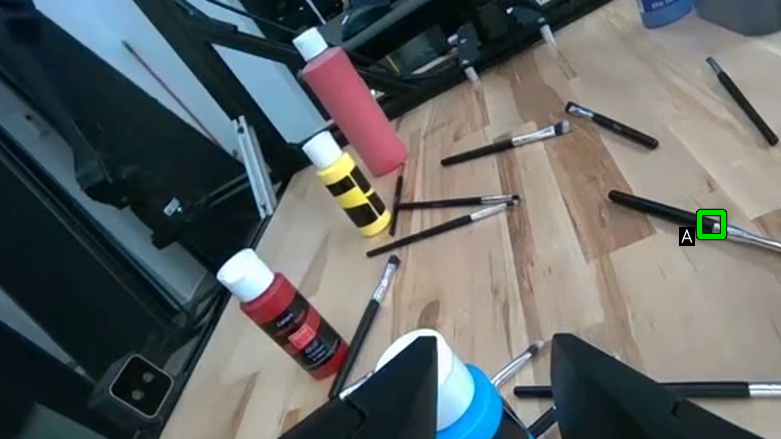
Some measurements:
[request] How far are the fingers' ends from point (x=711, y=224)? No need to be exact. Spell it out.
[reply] twenty-one centimetres
